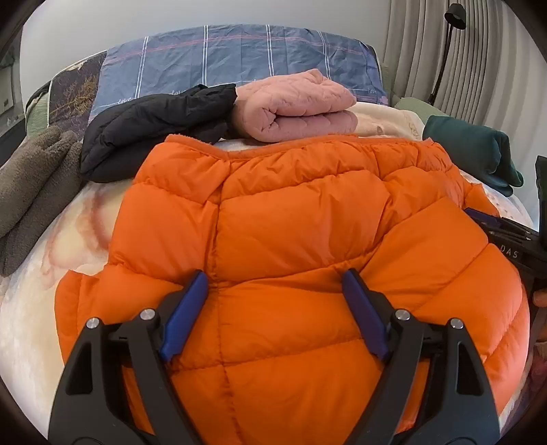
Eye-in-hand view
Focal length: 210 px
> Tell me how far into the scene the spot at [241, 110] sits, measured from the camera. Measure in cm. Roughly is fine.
~29 cm.
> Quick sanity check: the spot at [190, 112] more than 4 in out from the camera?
Yes.
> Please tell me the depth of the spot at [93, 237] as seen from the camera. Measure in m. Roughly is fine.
~0.16 m.
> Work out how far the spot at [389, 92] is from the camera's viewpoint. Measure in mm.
~1068 mm.
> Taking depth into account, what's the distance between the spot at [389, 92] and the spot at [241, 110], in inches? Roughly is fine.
~52 in.
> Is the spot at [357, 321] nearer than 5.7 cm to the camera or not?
No.
